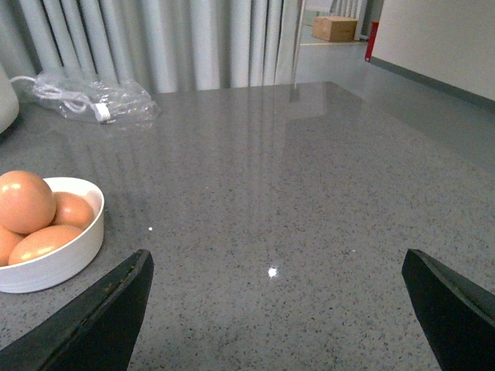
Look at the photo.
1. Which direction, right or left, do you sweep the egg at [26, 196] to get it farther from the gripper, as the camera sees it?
left
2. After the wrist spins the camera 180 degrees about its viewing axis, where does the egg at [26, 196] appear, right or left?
right
